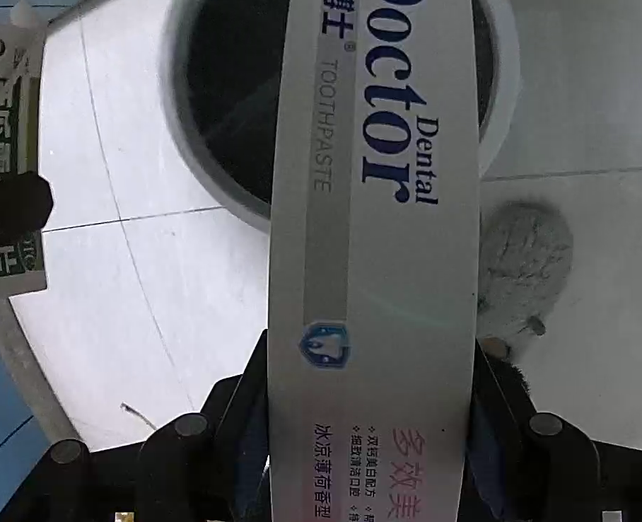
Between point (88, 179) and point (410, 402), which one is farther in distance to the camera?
point (88, 179)

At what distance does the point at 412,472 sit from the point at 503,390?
0.03m

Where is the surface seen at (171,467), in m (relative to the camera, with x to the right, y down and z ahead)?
(-0.027, 0.037, 0.069)

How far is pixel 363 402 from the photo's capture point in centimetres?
9.3

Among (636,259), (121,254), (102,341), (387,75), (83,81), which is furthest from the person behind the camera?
(102,341)

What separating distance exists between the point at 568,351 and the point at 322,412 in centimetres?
58.9

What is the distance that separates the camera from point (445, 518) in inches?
3.70

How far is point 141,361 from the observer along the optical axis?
0.84 m

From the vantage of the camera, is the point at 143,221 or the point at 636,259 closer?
the point at 636,259

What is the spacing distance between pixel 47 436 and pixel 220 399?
1304 millimetres

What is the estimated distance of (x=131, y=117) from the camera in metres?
0.62

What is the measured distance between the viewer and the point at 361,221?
0.09 m

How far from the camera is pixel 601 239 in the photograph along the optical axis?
0.48 meters

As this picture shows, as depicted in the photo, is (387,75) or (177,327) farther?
(177,327)

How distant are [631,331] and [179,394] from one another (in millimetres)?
825

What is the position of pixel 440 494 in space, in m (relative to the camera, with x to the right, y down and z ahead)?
(0.028, 0.058, 0.093)

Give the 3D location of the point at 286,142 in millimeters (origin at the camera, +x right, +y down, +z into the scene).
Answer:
(-8, -26, 94)

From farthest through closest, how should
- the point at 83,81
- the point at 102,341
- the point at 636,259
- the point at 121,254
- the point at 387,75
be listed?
the point at 102,341 → the point at 121,254 → the point at 83,81 → the point at 636,259 → the point at 387,75

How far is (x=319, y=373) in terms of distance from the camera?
9.4 centimetres

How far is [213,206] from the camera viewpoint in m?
0.63

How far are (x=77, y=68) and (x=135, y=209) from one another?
27.3 centimetres

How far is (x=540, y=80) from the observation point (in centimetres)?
43.0
